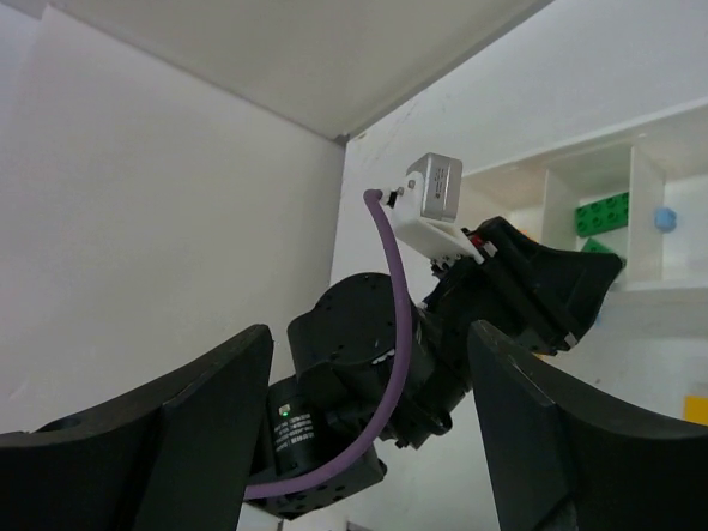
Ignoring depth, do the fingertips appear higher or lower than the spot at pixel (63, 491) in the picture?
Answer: The fingertips are higher in the picture.
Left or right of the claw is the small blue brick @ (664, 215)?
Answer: To grasp the small blue brick @ (664, 215), the jaws have to slide right.
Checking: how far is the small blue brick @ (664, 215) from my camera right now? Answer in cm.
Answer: The depth of the small blue brick @ (664, 215) is 42 cm.
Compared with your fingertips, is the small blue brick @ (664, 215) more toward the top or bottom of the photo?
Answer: The small blue brick @ (664, 215) is closer to the top edge than the fingertips.
